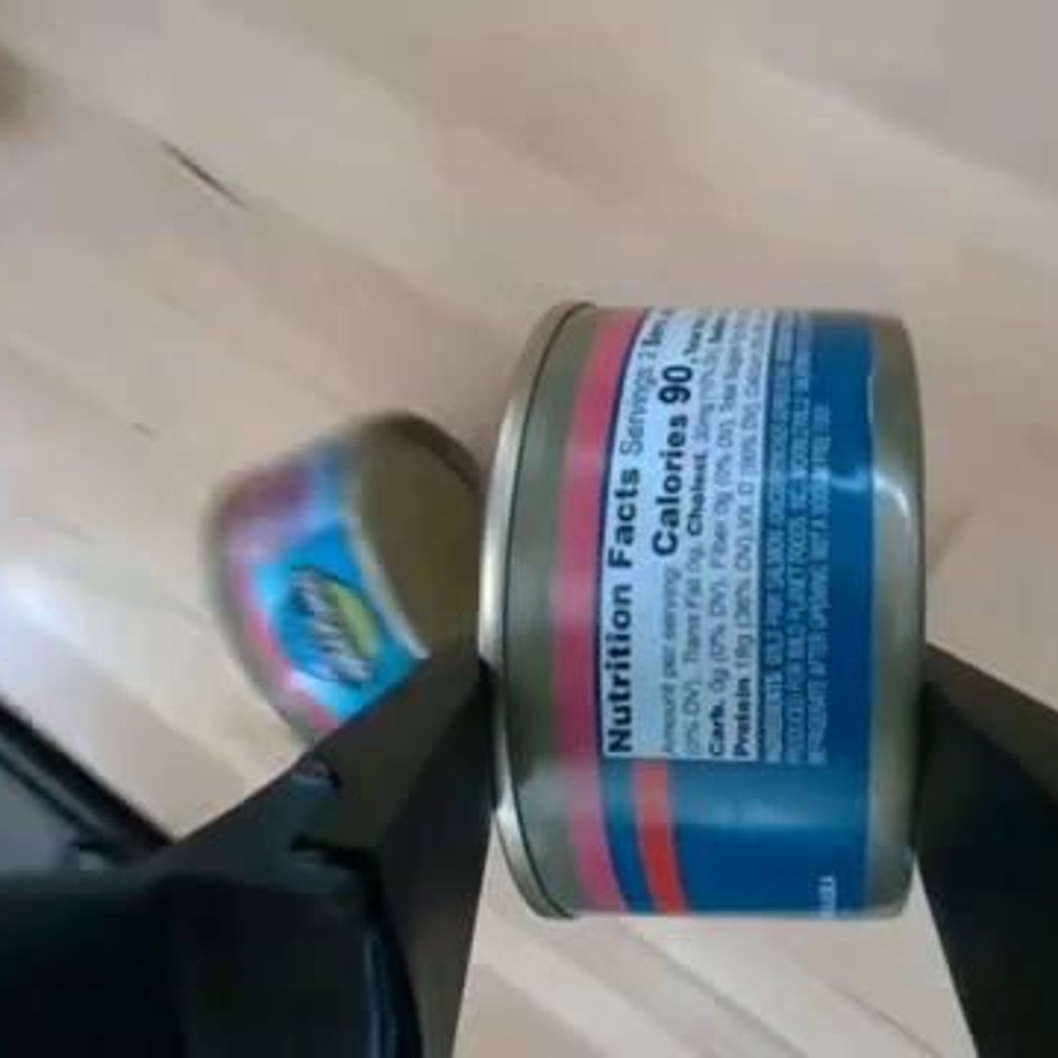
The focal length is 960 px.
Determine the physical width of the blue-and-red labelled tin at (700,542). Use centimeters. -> 4.3 cm.
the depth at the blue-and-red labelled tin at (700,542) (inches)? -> 3.7 in.
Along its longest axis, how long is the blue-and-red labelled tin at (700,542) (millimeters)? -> 65 mm.
